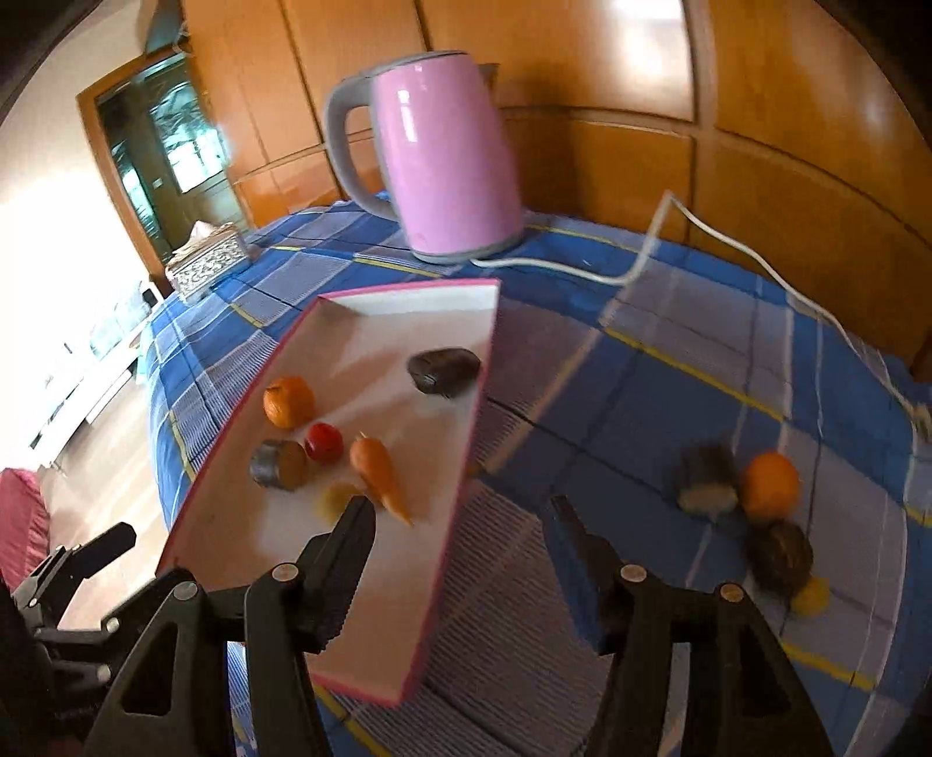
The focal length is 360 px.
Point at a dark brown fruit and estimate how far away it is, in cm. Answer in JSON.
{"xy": [444, 370], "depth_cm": 22.5}
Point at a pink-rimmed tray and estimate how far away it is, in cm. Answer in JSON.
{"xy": [408, 326], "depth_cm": 30.8}
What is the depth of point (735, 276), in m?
0.283
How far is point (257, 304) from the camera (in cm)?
44.7
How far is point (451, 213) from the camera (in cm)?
33.4
